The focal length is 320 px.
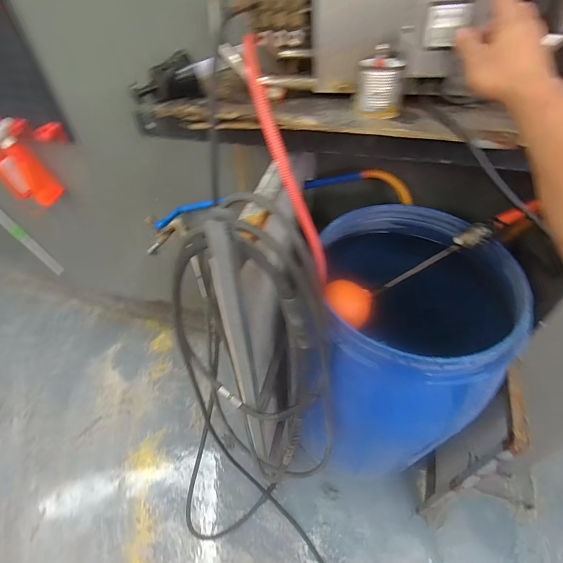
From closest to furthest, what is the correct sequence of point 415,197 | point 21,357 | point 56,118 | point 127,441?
1. point 415,197
2. point 56,118
3. point 127,441
4. point 21,357

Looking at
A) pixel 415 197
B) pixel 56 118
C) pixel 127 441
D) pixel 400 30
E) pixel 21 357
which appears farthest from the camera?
pixel 21 357

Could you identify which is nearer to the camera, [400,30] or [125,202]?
[400,30]

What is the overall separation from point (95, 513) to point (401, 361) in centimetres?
127.4

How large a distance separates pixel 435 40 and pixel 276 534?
1.382 metres

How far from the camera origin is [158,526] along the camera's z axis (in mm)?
1122

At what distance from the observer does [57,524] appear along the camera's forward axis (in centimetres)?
111.4

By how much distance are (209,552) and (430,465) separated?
822mm

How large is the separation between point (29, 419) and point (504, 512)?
181.9 centimetres

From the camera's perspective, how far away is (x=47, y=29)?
3.064 feet

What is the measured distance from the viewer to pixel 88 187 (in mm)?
1258

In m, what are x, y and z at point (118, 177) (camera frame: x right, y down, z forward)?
(-0.633, -0.406, 1.252)

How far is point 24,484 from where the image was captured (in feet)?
3.933

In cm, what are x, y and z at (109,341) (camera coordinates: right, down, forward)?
(-91.5, 31.9, 171.1)

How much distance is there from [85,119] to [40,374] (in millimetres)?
1191

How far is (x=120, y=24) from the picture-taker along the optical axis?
3.450 ft

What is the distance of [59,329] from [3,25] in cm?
130.1

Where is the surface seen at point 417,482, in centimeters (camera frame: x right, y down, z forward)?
(48.5, 71.7, 114.7)

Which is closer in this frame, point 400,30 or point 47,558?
point 400,30

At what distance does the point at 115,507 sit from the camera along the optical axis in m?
1.166

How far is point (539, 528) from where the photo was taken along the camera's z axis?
105.3 centimetres

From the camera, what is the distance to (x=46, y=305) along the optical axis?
1717 millimetres

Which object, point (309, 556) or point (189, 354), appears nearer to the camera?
point (189, 354)
